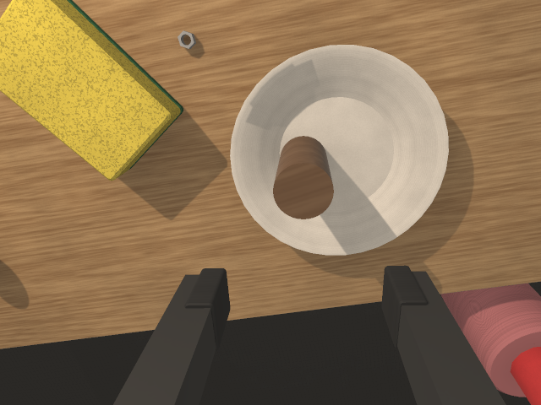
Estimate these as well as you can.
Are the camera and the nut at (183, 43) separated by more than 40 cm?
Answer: No.
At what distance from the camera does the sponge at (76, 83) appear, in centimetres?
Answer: 23.2 cm.
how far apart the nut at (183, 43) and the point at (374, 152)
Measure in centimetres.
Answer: 15.2 cm.
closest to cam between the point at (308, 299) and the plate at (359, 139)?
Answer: The plate at (359, 139).
